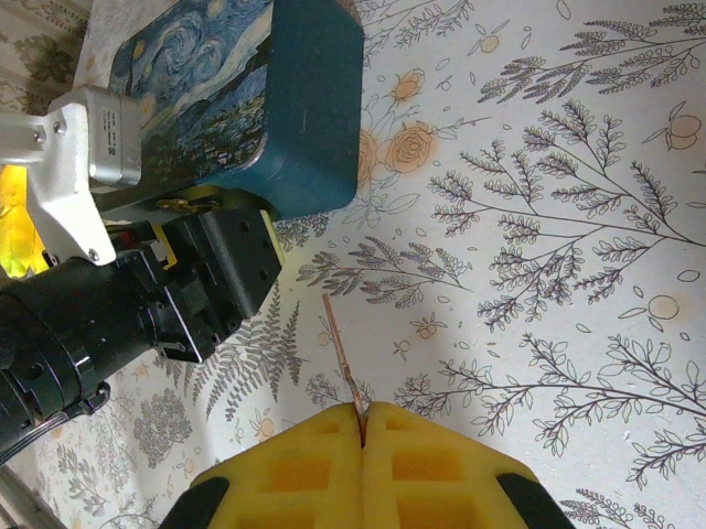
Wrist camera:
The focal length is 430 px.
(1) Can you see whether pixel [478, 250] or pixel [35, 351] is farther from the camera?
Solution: Pixel [478, 250] is further.
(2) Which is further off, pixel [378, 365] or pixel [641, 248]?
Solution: Pixel [378, 365], it's more distant.
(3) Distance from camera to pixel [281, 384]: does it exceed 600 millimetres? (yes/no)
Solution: No
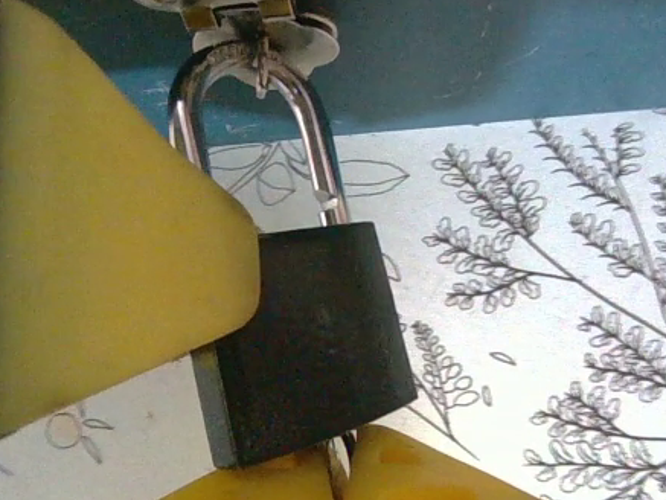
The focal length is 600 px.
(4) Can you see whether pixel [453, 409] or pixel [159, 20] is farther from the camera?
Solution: Pixel [453, 409] is further.
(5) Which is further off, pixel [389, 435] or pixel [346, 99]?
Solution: Pixel [346, 99], it's more distant.
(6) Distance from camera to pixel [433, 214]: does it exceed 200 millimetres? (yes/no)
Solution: No
